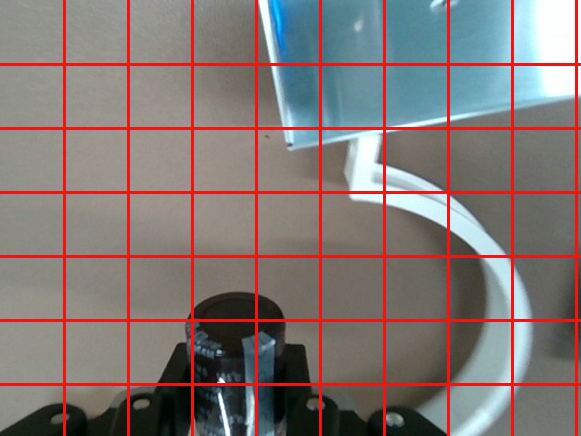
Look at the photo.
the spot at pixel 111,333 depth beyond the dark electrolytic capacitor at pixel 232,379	3.9 inches
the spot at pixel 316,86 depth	5.4 inches
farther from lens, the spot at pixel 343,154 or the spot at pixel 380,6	the spot at pixel 343,154
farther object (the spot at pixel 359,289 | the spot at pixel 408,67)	the spot at pixel 359,289
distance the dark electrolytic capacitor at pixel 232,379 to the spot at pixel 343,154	4.0 inches
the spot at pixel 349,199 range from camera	7.6 inches
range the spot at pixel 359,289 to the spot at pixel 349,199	1.8 inches
